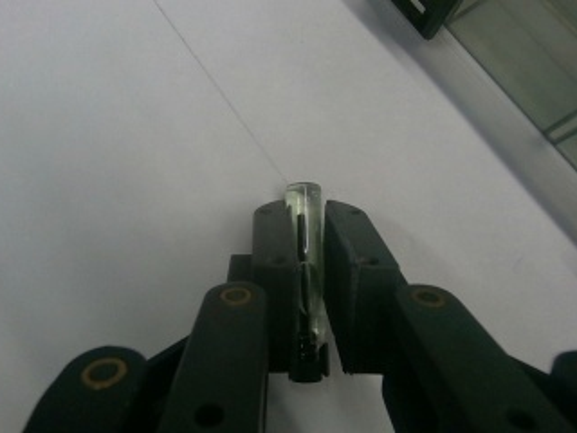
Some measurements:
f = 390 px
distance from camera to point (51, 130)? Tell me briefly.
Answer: Relative to the camera, point (51, 130) sits at a depth of 0.119 meters.
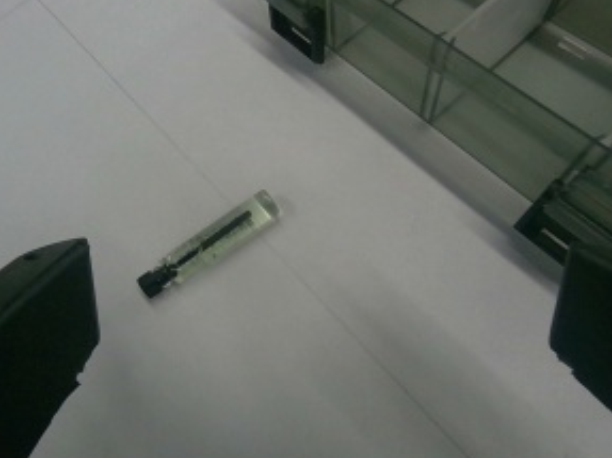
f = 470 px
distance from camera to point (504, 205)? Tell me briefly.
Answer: Relative to the camera, point (504, 205) sits at a depth of 0.155 meters.
